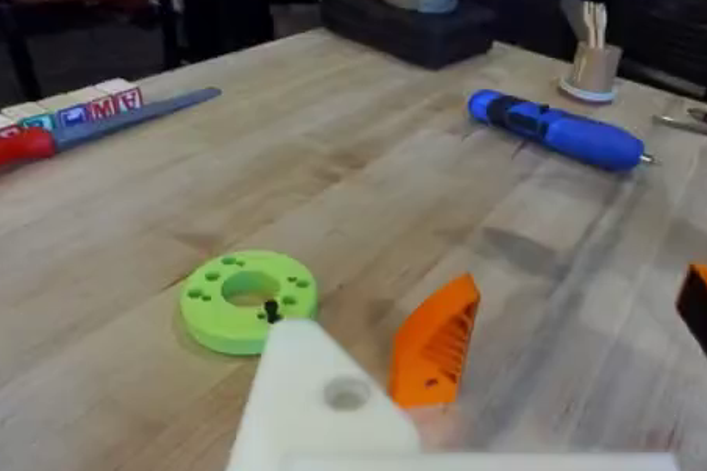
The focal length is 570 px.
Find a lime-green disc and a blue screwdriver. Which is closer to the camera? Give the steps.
Lime-green disc: pixel (241, 279), depth ≈ 39.8 cm
Blue screwdriver: pixel (596, 143), depth ≈ 61.2 cm
Comparison: 39.8 < 61.2
Closer to the camera: lime-green disc
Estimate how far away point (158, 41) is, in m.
3.254
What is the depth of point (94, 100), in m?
0.559
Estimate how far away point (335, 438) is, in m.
0.097
